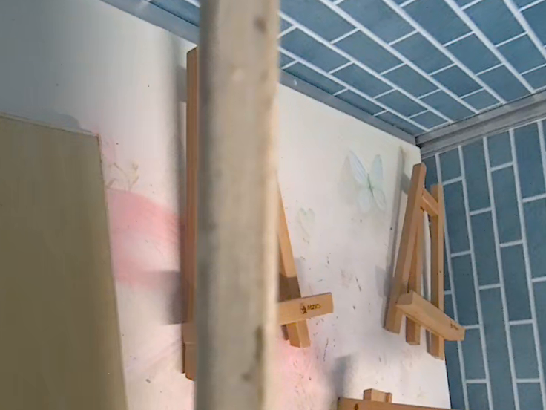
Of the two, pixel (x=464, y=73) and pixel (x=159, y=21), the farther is pixel (x=464, y=73).
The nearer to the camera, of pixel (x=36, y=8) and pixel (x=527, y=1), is pixel (x=36, y=8).
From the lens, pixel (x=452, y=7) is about 0.606 m away.
